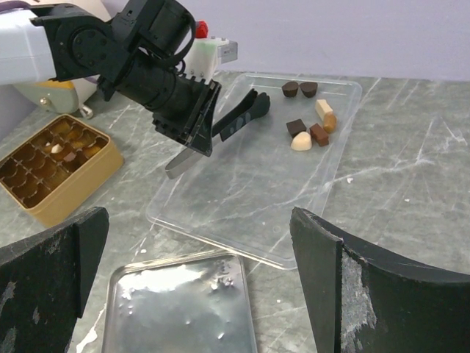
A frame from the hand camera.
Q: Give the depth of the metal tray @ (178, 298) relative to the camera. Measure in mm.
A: I'd estimate 406mm.
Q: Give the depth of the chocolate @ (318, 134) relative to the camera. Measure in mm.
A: I'd estimate 505mm.
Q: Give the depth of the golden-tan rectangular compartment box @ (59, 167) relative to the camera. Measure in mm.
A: I'd estimate 555mm.
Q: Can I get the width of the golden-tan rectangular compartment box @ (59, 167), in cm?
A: It measures about 18.1cm.
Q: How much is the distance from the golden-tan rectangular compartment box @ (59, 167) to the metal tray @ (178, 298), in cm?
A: The distance is about 31.8cm.
